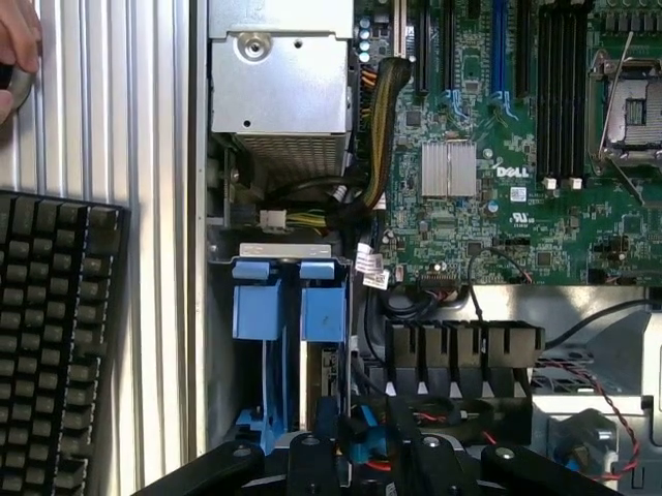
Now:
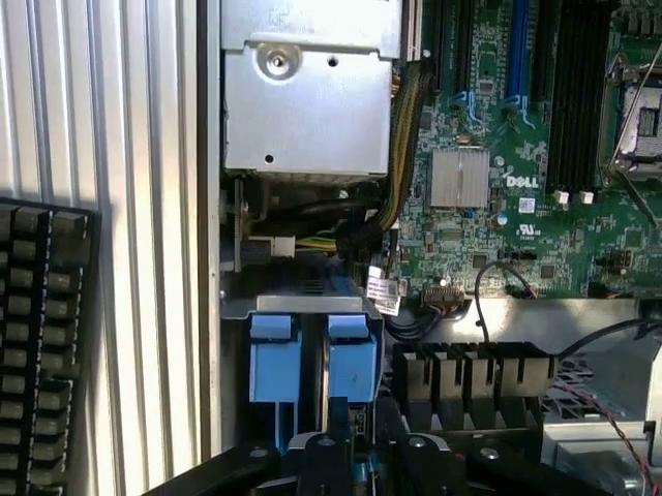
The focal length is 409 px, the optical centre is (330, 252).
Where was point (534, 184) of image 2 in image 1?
[524, 174]
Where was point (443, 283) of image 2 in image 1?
[437, 268]
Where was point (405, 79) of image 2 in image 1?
[381, 71]
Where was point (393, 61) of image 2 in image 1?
[348, 41]
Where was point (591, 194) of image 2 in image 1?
[579, 180]
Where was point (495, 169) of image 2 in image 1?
[485, 161]
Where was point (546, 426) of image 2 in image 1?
[536, 397]
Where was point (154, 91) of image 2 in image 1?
[178, 105]
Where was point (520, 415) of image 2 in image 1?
[509, 386]
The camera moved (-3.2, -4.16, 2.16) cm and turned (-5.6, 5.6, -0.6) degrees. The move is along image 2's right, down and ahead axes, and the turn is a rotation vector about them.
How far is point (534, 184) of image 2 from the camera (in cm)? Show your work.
In image 1: (524, 174)
Lens distortion: small
Without the rotation = (524, 174) rotated by (5.6, -5.6, 0.6) degrees = (482, 138)
Disparity in x = 482 - 534 = -52 px
Pixels from centre = 482 - 330 = 152 px
Depth = (focal length * move right - pixels from centre * move ahead) / disparity = (409 * (-3.2) - 152 * 2.16) / (-52) = (-1308.8 - 328.32) / (-52) = -1637.12 / (-52) = 31.5 cm
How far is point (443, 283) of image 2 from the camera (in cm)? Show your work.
In image 1: (437, 268)
Lens distortion: small
Without the rotation = (437, 268) rotated by (5.6, -5.6, 0.6) degrees = (395, 229)
Disparity in y = 229 - 283 = -54 px
Pixels from centre = 229 - 252 = -23 px
Depth = (focal length * move down - pixels from centre * move ahead) / disparity = (409 * (-4.16) - (-23) * 2.16) / (-54) = (-1701.44 - (-49.68)) / (-54) = -1651.76 / (-54) = 30.6 cm
